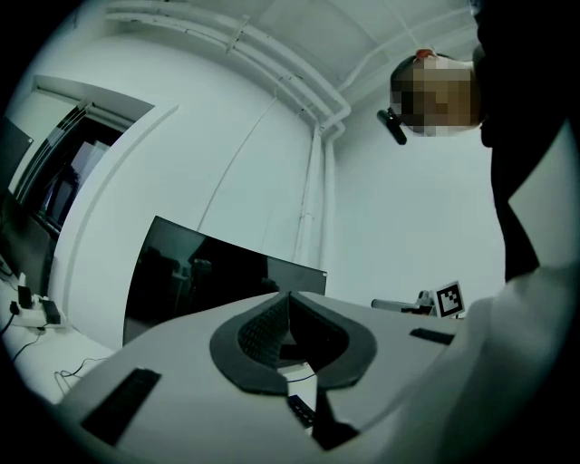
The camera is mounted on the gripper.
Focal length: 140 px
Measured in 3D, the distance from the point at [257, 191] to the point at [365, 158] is 120.9 cm.
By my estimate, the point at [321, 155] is 130.9 cm from the camera.
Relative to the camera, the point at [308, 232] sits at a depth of 76.1 cm.
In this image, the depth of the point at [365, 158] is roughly 122.0 cm.
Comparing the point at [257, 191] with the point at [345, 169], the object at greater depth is the point at [345, 169].
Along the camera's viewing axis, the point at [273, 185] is 81.2 cm out.
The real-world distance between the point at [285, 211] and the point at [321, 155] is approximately 89.6 cm.
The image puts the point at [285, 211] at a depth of 83.2 cm.
